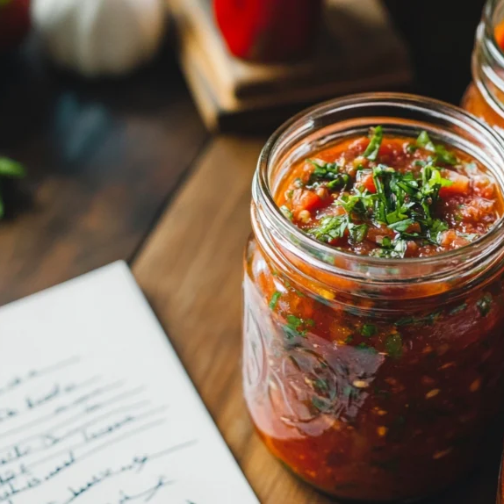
[request] The jar rim at (408,104) — depth? Use a full sentence.
[reply] Seen from the camera, the jar rim at (408,104) lies at a depth of 46.8 cm.
[request] What's the distance from my viewpoint to the glass mason jar at (377,320)? Use a full sentence.
[reply] The depth of the glass mason jar at (377,320) is 42.1 cm.
[request] Is the spot at (472,307) set back farther from the camera than the spot at (32,53)?
[reply] nope
[request] Which is the closer of the two, the spot at (291,279) or the spot at (104,30)? Use a full sentence.
[reply] The nearer to the camera, of the spot at (291,279) and the spot at (104,30), is the spot at (291,279).
[request] Could you work out the distance between the jar rim at (408,104) and the glass mason jar at (377,320)? Use a full sentence.
[reply] Between the jar rim at (408,104) and the glass mason jar at (377,320), the distance is 8.5 cm.
[request] Measure how far the spot at (32,53) and the spot at (472,307) are from each other. Use a full sentence.
[reply] A string stretched from the spot at (32,53) to the spot at (472,307) would measure 30.5 cm.
